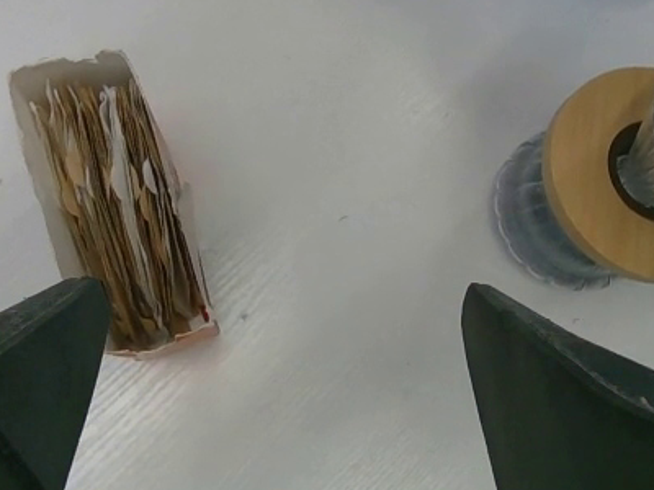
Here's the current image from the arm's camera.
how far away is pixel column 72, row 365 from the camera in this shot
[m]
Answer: Pixel column 72, row 365 appears at a camera distance of 0.126 metres.
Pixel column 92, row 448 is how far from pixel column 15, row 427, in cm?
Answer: The 3D distance between pixel column 15, row 427 and pixel column 92, row 448 comes to 30.2 centimetres.
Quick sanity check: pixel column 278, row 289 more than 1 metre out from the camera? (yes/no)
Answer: No.
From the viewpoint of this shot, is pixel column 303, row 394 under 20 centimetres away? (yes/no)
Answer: No.
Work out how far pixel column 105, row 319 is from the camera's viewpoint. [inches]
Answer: In this image, the depth of pixel column 105, row 319 is roughly 5.8 inches.
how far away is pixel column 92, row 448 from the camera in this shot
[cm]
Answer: In camera coordinates, pixel column 92, row 448 has a depth of 37.6 centimetres.
